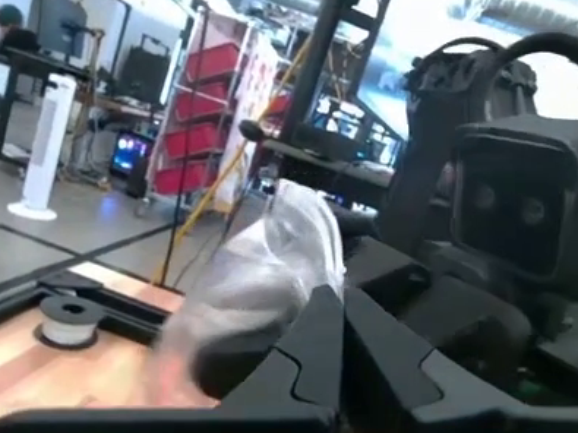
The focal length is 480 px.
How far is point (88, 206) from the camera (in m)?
3.869
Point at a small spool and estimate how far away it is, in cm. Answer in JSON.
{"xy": [65, 332], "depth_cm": 51.3}
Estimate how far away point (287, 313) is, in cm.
11.7
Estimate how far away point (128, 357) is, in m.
0.536
